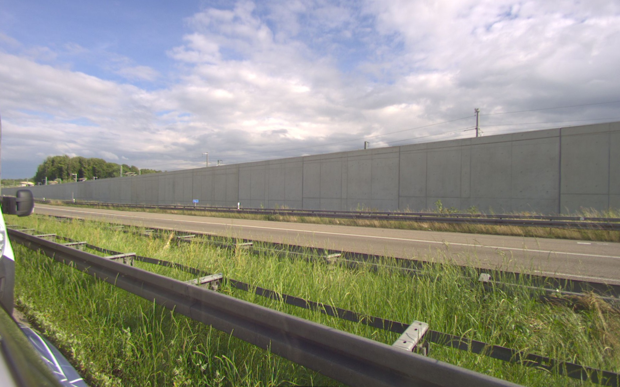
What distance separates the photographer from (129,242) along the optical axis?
718cm

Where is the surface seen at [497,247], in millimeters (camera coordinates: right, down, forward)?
(6442, 1812, 10803)

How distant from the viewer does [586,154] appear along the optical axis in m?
18.3

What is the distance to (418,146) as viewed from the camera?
24507 millimetres

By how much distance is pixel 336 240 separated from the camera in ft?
41.7

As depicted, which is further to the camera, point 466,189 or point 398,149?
point 398,149

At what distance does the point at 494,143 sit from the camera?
21.3m

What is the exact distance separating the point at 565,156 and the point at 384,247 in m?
15.6

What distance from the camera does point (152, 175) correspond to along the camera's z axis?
171 ft

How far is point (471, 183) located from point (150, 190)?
4769cm

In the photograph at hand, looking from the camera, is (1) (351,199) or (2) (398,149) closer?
(2) (398,149)

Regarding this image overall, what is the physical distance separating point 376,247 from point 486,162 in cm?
1490

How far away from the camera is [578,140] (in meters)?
18.5

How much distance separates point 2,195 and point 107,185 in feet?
231

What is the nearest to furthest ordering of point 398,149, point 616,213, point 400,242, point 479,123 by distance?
point 400,242 → point 616,213 → point 398,149 → point 479,123

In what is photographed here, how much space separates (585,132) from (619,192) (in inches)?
143

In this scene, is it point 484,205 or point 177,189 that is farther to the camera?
point 177,189

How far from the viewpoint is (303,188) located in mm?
31728

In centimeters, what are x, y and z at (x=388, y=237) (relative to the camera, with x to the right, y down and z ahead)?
(357, 188, 1370)

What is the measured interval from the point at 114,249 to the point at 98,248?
0.39 metres

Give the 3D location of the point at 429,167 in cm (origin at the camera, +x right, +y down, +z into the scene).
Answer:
(922, -181, 2393)

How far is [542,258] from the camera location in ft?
28.7

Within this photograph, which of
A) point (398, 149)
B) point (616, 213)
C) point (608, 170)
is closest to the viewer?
point (616, 213)
